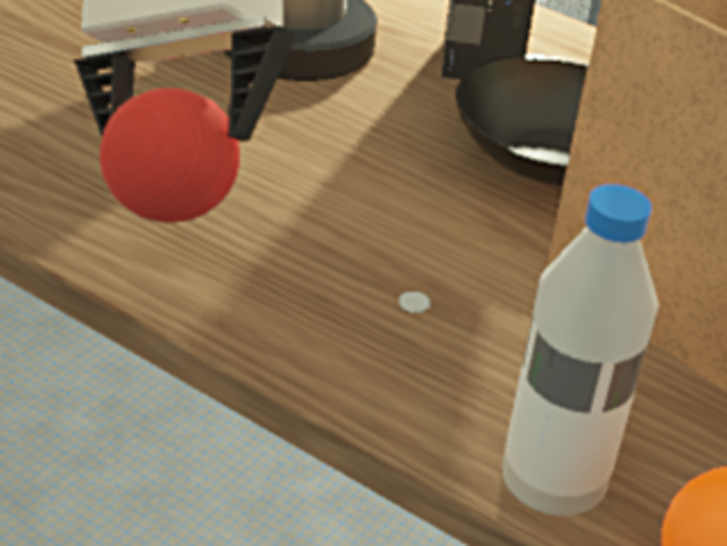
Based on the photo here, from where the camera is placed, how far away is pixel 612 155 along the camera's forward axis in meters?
0.72

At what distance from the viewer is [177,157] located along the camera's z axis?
0.62 metres

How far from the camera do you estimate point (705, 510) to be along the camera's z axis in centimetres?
56.3

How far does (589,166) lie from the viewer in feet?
2.44

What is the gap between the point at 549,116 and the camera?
962 millimetres

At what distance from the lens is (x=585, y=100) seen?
2.377ft

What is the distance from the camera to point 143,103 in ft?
2.08

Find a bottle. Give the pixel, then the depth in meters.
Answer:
(583,359), 0.571 meters

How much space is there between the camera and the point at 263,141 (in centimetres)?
91.1
